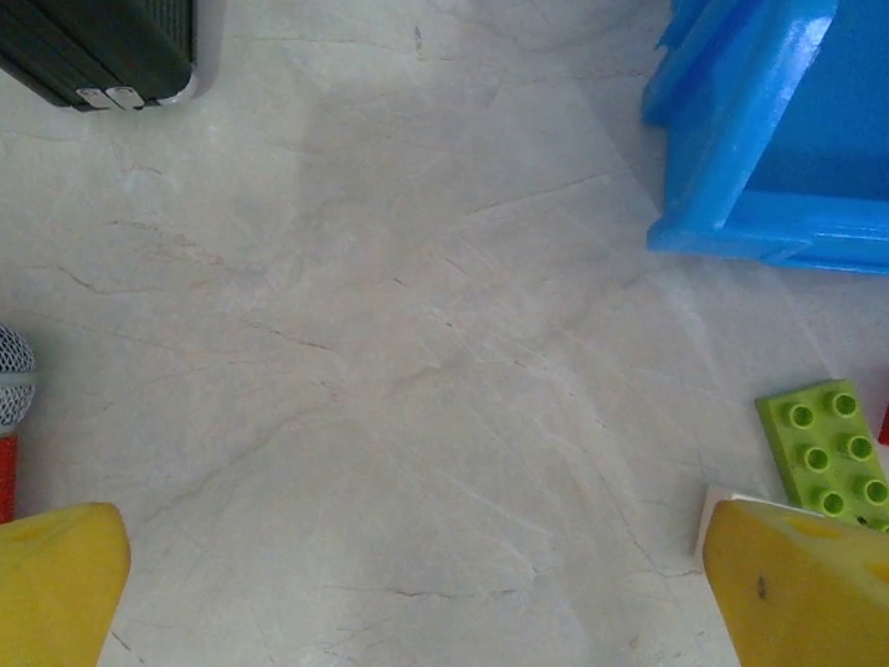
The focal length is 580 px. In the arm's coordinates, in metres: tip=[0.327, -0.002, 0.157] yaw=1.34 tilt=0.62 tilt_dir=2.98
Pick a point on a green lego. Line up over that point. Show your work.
Green lego: pixel (816, 425)
Where the gripper would land: (430, 462)
Error right in the image: about 0.144 m
Error up in the image: about 0.014 m
Image right, in the arm's axes = (cos(yaw), sin(yaw)) = (cos(1.34), sin(1.34)) = (0.229, 0.973)
Image up, in the arm's axes = (-sin(yaw), cos(yaw)) = (-0.973, 0.229)
Move = error right * image right + error up * image up = 0.144 * (0.229, 0.973) + 0.014 * (-0.973, 0.229) = (0.019, 0.143) m
Goal = tip + move = (0.327, -0.002) + (0.019, 0.143) = (0.346, 0.141) m
Distance to move = sqrt(0.019^2 + 0.143^2) = 0.144 m
Already lined up (within 0.02 m)? 0.144 >= 0.02, so no
